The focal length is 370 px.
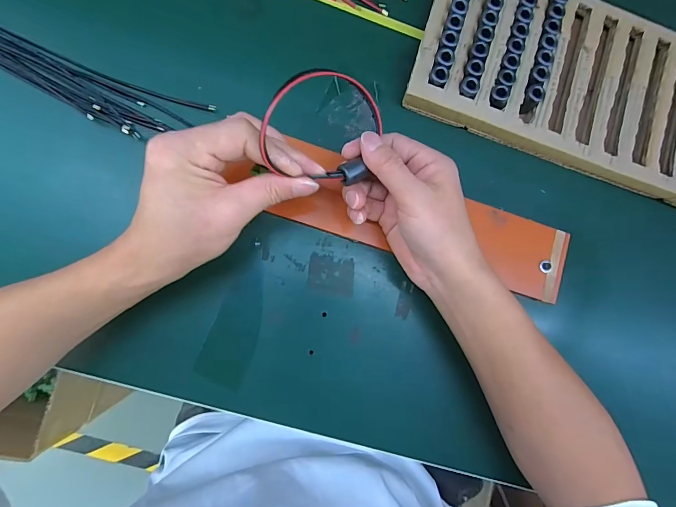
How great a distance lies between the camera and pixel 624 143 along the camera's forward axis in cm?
35.3

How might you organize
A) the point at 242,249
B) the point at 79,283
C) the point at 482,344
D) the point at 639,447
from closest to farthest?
the point at 79,283
the point at 482,344
the point at 242,249
the point at 639,447

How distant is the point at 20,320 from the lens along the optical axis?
242 millimetres

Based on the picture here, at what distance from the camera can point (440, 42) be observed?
33.6cm

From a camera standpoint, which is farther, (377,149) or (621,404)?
(621,404)

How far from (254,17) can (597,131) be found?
35.3cm

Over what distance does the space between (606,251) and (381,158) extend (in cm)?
34.8

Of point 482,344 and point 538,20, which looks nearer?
point 482,344

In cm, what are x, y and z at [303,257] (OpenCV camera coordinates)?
(-3.1, 0.3, 33.9)

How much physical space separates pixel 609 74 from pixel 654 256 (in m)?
0.218

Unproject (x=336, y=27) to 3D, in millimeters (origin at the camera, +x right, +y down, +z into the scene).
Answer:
(-1, -227, 363)

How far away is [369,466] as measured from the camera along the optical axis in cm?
37.0

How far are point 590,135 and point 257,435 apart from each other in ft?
1.496

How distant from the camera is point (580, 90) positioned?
1.140 ft

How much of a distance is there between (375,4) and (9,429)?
3.423ft

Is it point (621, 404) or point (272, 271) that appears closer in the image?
point (272, 271)

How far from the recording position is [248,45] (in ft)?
1.140

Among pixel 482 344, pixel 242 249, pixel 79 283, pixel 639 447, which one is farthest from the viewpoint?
pixel 639 447

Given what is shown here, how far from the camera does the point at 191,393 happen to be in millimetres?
316

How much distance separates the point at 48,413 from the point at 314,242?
61.8 centimetres

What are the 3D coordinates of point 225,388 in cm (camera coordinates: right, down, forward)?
(-9.3, 11.3, 31.9)

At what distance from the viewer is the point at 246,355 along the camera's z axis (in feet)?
1.069

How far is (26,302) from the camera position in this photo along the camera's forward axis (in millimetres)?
244
